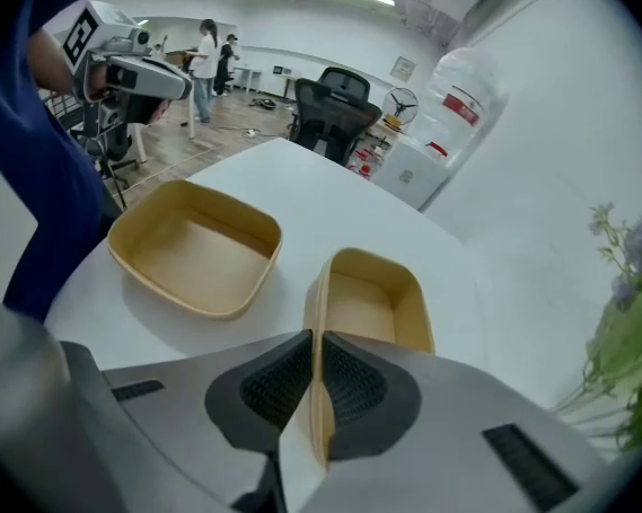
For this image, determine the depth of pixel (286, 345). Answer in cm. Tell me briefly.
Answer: Close to 8.8 centimetres.
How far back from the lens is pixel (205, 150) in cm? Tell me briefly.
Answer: 152.0 centimetres or so.
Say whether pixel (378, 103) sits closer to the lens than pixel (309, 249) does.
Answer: No
